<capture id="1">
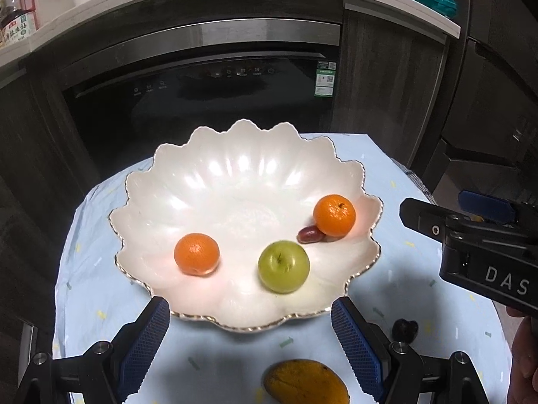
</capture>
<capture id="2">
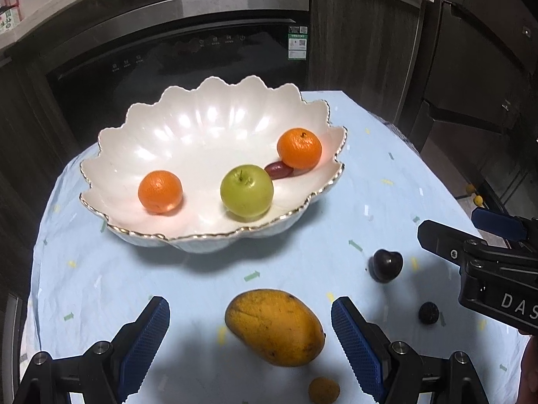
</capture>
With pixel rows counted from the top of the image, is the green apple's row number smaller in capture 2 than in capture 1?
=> yes
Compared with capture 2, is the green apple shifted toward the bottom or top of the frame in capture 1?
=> bottom
